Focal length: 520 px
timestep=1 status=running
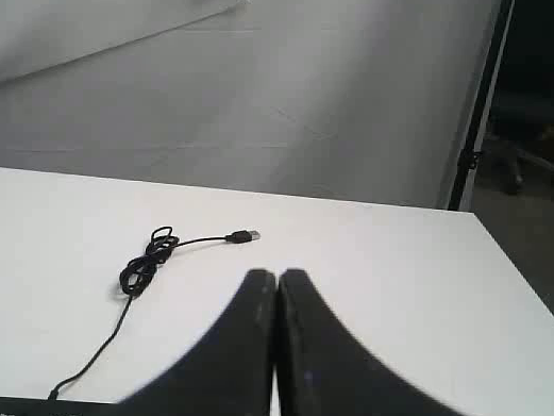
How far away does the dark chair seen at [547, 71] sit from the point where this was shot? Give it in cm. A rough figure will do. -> 248 cm
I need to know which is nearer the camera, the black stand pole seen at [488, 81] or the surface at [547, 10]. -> the black stand pole seen at [488, 81]
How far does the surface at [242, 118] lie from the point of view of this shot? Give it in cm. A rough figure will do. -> 103 cm
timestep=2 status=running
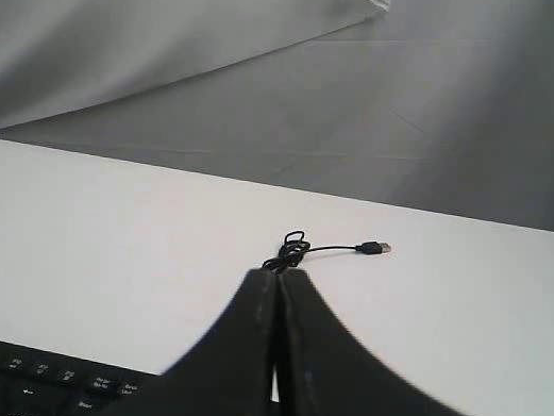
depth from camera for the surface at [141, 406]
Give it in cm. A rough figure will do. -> 6 cm
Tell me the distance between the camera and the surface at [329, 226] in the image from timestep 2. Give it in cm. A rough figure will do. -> 60 cm
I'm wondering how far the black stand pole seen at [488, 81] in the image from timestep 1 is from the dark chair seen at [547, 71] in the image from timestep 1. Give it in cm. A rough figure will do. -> 181 cm
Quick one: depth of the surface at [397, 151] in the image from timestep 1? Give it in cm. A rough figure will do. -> 108 cm
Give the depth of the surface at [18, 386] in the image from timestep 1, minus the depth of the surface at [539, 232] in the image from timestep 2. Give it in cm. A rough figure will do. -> -28 cm
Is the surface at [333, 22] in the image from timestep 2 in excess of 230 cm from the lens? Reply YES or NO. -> NO
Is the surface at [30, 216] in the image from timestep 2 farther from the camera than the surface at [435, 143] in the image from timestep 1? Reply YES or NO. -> NO
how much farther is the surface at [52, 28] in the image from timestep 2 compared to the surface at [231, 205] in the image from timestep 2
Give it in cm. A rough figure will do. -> 41 cm
